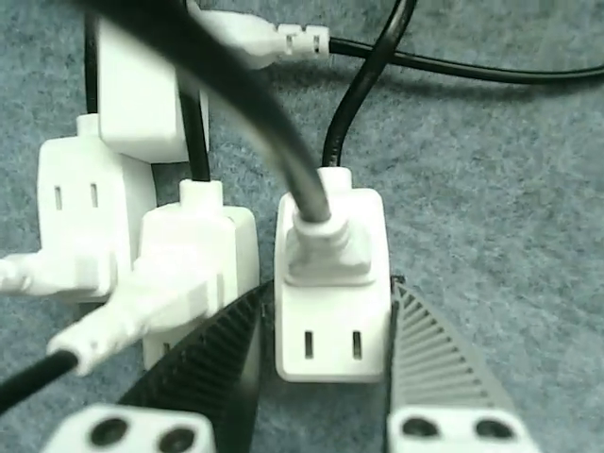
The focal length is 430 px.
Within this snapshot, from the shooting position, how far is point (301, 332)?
103 millimetres

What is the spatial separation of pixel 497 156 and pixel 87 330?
0.108 metres

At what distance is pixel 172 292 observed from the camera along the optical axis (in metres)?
0.100

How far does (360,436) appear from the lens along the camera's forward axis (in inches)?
5.01

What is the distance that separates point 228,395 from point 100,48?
9.1cm

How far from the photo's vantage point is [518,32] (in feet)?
0.373

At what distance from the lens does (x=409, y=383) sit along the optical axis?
0.084 meters

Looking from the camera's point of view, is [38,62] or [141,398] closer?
[141,398]

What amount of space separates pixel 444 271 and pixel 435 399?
0.048 metres

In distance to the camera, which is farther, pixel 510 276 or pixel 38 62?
pixel 38 62

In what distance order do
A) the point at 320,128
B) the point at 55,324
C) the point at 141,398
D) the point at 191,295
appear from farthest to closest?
the point at 55,324, the point at 320,128, the point at 191,295, the point at 141,398

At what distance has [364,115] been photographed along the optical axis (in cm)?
12.3

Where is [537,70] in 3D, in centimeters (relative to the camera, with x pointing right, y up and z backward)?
(6.2, 4.1, -11.3)

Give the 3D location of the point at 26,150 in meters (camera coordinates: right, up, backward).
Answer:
(-0.094, 0.026, -0.146)

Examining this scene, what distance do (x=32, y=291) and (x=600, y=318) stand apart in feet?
0.471

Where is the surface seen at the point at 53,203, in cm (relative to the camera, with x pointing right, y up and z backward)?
(-6.9, 0.6, -11.8)

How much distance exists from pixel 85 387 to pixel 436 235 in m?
0.127

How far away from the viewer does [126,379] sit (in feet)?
0.470

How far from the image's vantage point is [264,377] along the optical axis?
13.3 cm

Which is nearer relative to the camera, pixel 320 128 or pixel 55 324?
pixel 320 128

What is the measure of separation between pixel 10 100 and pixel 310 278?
0.124m

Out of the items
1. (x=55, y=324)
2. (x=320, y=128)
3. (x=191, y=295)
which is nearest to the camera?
(x=191, y=295)

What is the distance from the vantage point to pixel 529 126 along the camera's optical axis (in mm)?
114
